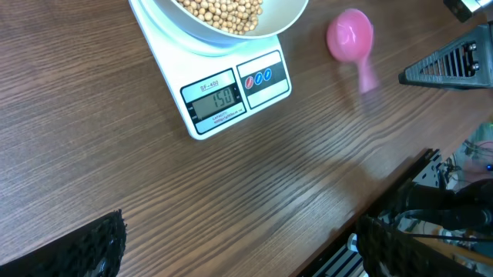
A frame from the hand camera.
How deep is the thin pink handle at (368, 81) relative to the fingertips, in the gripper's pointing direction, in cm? 36.5 cm
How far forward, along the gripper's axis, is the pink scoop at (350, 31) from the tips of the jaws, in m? 0.334 m
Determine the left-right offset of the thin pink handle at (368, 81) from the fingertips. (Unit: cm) 21.2 cm right
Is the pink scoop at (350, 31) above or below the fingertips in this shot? above
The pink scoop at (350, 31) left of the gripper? no
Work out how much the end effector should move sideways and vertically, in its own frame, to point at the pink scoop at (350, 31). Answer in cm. 15.4 cm right, 5.3 cm up
